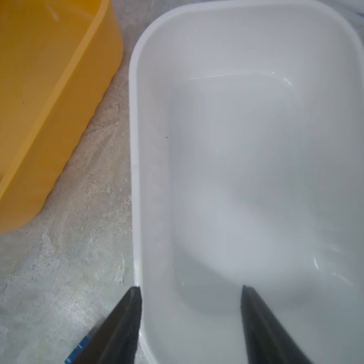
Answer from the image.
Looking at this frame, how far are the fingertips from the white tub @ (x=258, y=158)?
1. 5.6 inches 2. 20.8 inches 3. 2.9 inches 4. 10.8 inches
1
